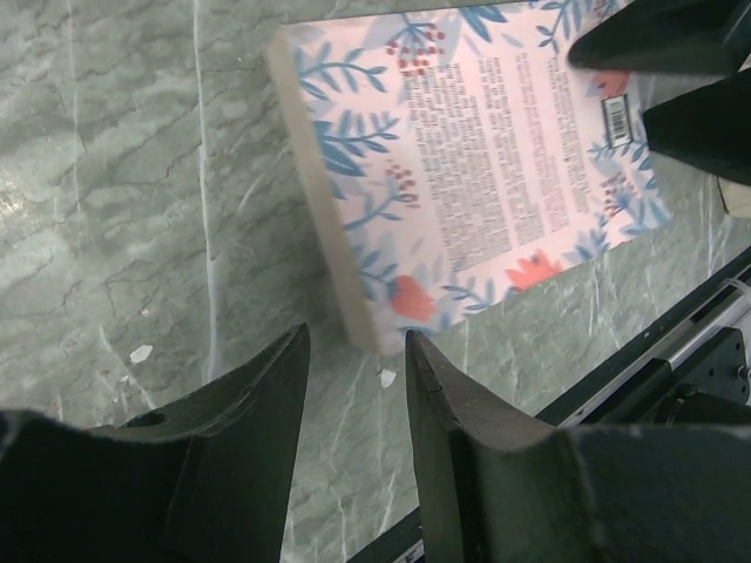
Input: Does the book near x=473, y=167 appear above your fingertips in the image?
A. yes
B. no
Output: A. yes
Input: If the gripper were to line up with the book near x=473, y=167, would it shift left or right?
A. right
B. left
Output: A. right
